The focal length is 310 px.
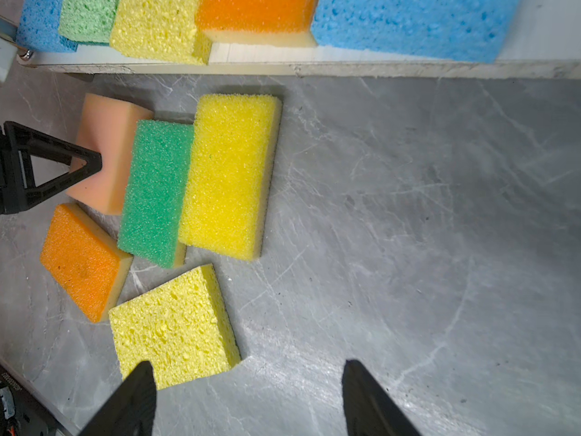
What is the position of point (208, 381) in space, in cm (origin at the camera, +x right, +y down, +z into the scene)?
(-7.0, 12.7, 25.6)

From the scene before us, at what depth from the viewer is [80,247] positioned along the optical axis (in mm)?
291

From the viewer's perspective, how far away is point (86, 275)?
0.286 metres

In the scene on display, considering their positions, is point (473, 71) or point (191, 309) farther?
point (191, 309)

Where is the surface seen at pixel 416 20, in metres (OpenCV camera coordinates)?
(0.051, -0.076, 0.131)

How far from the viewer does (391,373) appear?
8.20 inches

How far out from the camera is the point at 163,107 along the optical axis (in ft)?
0.920

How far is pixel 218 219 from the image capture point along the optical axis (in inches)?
9.11

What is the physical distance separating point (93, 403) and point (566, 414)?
376 mm

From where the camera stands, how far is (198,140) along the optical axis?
0.240m

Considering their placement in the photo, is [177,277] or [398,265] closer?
[398,265]

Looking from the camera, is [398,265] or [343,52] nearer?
[343,52]

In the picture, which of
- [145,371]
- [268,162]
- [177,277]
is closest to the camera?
[145,371]

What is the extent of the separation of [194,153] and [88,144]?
12.8 cm

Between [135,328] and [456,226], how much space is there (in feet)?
0.856

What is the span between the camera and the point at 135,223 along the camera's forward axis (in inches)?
10.36

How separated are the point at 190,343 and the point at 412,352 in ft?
0.521

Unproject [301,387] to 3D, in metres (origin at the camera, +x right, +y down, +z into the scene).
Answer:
(0.005, 0.112, 0.228)

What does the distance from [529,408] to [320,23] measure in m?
0.213

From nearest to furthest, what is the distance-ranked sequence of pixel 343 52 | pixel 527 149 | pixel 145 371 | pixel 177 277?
pixel 145 371, pixel 343 52, pixel 527 149, pixel 177 277

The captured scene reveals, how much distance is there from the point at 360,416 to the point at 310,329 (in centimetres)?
14.2

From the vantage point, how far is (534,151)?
7.30 inches

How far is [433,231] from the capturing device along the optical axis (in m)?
0.201
